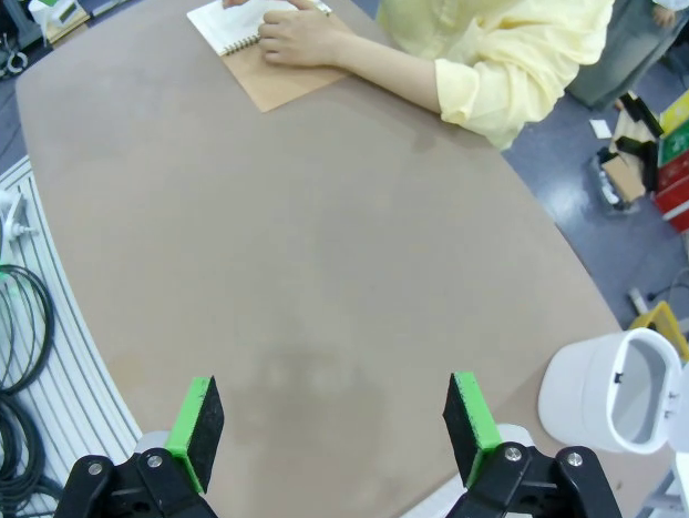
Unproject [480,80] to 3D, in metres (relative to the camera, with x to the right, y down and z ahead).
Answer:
(0.180, -0.238, 0.479)

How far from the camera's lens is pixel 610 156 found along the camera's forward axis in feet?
5.368

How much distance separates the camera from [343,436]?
1.350 ft

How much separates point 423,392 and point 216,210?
1.069ft

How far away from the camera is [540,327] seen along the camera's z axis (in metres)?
0.476

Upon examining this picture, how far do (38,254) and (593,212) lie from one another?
6.657 ft

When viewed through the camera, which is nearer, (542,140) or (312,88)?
(312,88)

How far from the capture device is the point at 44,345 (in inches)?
20.07

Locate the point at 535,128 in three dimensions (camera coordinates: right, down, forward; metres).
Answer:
(0.927, -0.640, 1.738)

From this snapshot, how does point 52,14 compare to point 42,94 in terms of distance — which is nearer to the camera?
point 42,94

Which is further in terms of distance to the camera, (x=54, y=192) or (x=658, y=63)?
(x=658, y=63)

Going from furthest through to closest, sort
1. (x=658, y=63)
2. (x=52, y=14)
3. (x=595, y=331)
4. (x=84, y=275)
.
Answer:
(x=658, y=63)
(x=52, y=14)
(x=595, y=331)
(x=84, y=275)

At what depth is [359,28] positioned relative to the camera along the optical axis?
593 millimetres

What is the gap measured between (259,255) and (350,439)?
0.233 meters

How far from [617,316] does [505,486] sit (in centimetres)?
186.6

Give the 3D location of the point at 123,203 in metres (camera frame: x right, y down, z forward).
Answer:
(-0.283, -0.073, 0.460)

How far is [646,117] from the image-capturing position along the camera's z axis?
73.65 inches

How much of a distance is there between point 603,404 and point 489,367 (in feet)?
0.504

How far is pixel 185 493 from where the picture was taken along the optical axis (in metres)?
0.075

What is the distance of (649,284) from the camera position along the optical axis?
5.166 feet

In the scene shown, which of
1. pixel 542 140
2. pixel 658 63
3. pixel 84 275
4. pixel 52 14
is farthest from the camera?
pixel 658 63

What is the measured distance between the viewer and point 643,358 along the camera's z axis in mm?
393

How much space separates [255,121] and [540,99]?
39.4 centimetres
